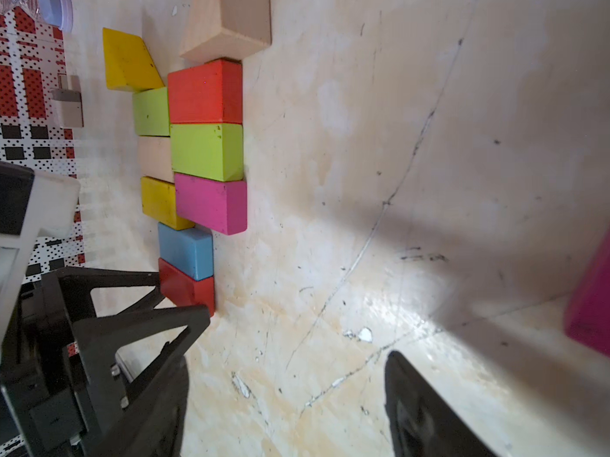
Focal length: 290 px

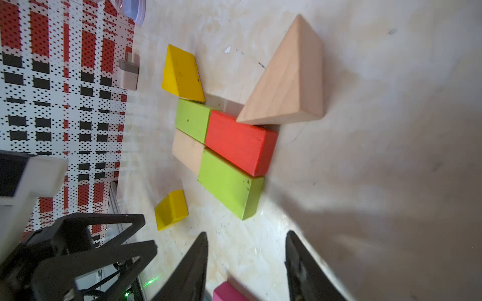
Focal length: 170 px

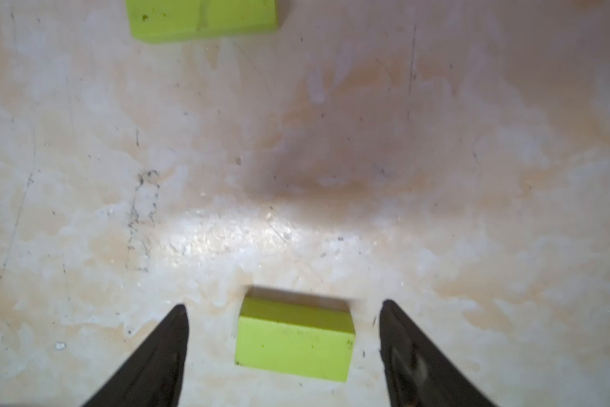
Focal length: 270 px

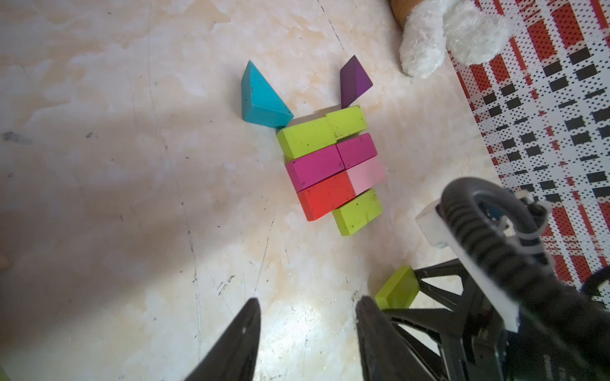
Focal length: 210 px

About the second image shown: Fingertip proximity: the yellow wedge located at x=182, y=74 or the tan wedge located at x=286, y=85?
the tan wedge
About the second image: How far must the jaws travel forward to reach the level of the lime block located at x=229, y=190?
about 38 mm
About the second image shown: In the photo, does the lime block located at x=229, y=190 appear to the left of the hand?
yes
